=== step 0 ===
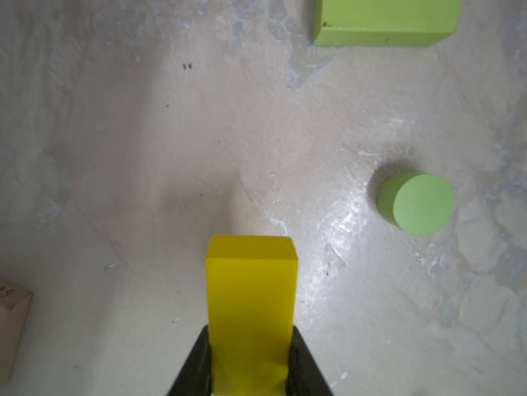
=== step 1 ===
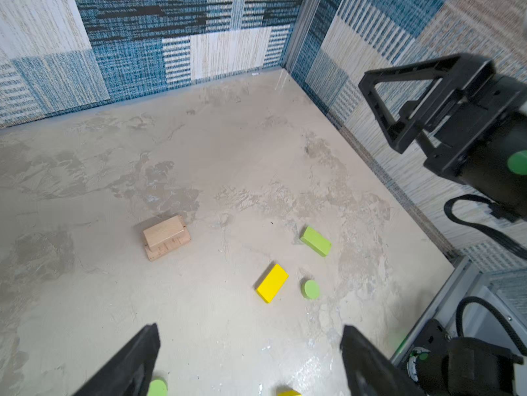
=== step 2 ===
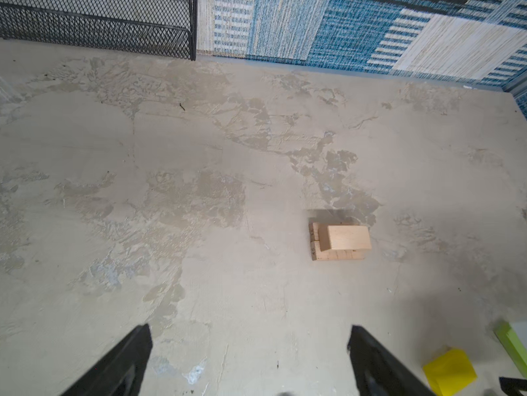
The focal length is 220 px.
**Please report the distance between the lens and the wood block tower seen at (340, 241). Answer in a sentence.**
Relative to the camera, the wood block tower seen at (340, 241) sits at a depth of 29.7 cm.

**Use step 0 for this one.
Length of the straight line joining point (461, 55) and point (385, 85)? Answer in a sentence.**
distance from point (461, 55) to point (385, 85) is roughly 3.9 cm

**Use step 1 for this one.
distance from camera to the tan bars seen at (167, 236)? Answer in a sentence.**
The distance between the camera and the tan bars seen at (167, 236) comes out to 35.8 cm.

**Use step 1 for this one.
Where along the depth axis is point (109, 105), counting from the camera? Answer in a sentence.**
In camera coordinates, point (109, 105) has a depth of 49.1 cm.

